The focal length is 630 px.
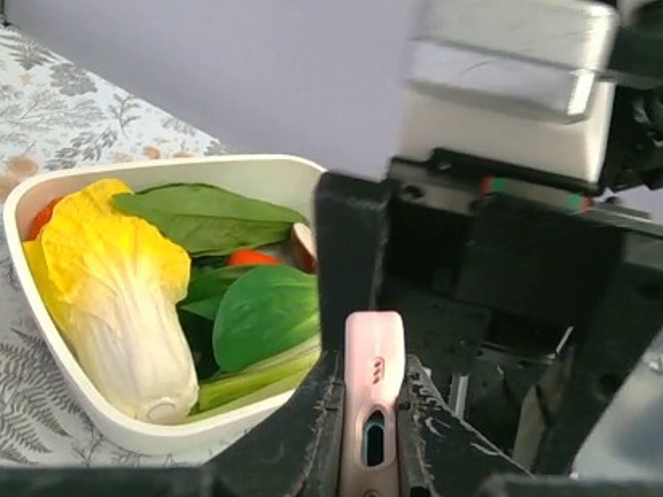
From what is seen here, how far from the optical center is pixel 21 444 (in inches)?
18.27

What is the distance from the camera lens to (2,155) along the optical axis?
0.66 meters

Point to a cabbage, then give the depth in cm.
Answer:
[119, 299], 47.6 cm

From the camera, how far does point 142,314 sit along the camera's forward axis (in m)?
0.47

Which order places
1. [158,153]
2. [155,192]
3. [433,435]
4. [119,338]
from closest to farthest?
[433,435], [119,338], [155,192], [158,153]

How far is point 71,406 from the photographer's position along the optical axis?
1.640 feet

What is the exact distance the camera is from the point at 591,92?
0.14 m

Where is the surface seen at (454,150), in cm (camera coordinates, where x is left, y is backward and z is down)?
(-3.5, -18.0, -2.8)

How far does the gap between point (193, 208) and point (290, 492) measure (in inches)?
22.00

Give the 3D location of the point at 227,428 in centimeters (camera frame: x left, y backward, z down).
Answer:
(7.5, -45.6, 13.1)

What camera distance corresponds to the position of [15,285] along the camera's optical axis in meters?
0.56

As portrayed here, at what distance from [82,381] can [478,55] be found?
378mm

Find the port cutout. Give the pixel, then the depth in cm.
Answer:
[372, 444], 10.9 cm

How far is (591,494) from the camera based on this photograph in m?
0.03

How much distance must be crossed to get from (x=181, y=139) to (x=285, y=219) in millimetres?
195

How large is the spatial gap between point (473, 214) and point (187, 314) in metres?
0.38

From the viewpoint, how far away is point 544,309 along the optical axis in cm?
19.3

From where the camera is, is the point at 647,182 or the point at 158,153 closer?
the point at 647,182

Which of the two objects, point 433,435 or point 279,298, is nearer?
point 433,435
